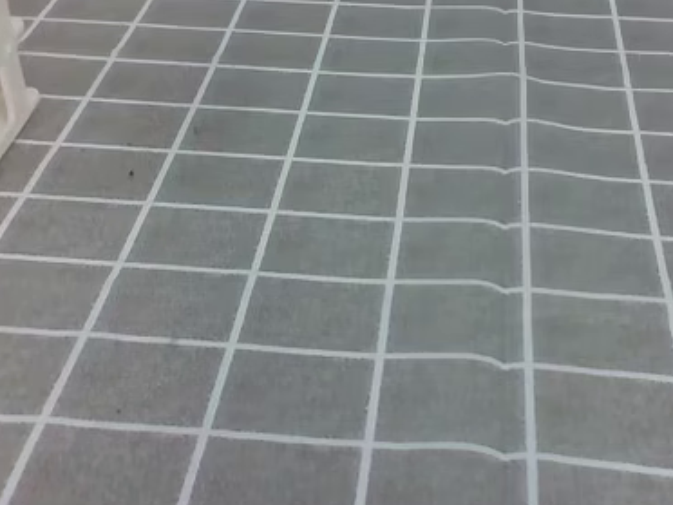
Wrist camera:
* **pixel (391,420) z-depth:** 0.32 m
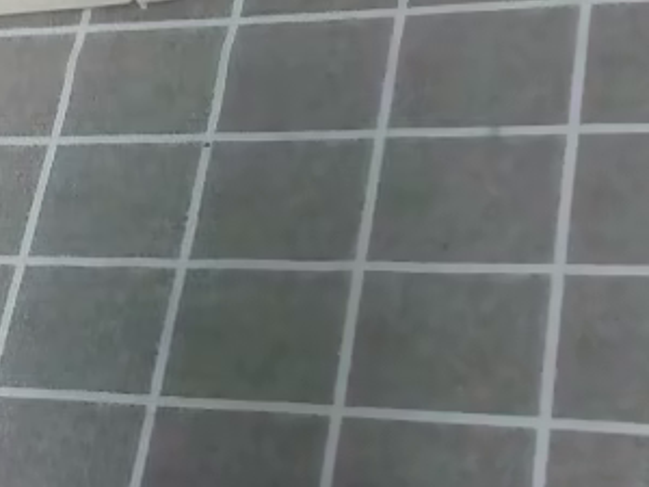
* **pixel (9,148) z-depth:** 0.37 m
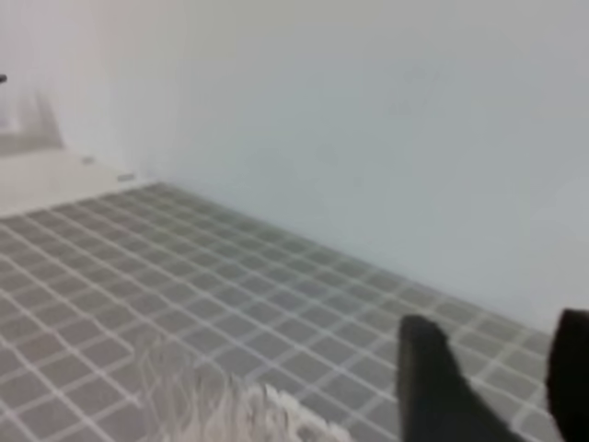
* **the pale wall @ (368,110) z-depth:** 0.66 m
